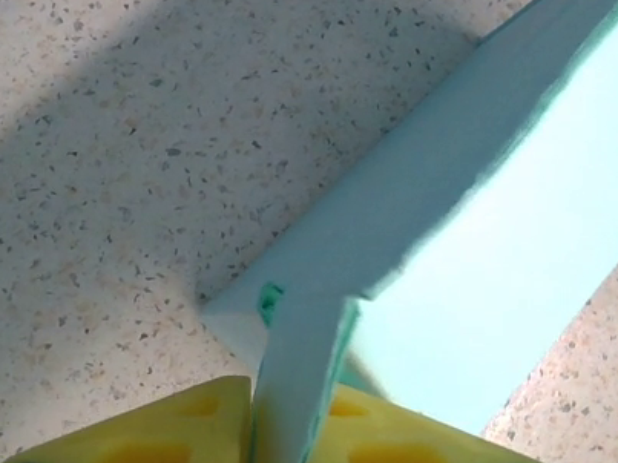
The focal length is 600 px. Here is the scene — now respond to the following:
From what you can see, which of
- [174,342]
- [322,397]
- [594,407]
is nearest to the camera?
[322,397]

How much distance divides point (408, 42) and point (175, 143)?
3.89 inches

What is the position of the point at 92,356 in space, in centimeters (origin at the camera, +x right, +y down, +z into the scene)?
(-7.0, 4.0, 19.1)

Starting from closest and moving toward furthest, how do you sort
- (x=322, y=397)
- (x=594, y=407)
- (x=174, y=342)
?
(x=322, y=397) < (x=174, y=342) < (x=594, y=407)

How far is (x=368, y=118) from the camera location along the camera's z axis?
22.3cm

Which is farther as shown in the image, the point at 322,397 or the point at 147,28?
the point at 147,28

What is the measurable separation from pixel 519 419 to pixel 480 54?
128 millimetres

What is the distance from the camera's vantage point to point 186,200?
0.204 meters

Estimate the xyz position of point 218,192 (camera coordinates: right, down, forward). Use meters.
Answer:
(-0.032, -0.014, 0.207)

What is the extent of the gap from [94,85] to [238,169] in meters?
0.059

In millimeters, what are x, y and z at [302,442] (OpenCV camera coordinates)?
(-1, 24, 70)

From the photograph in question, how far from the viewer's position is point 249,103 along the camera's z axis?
0.214 metres

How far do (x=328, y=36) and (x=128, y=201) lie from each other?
0.321 feet

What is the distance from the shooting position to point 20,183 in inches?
7.60

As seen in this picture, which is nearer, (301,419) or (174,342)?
(301,419)

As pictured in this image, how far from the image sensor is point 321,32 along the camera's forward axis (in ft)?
0.734

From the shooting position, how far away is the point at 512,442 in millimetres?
217

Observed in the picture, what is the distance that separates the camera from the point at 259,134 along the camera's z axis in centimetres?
21.3

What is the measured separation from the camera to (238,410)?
79 millimetres

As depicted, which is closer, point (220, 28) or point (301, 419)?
point (301, 419)

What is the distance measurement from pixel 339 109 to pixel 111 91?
83 millimetres

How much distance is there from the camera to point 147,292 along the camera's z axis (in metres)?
0.198
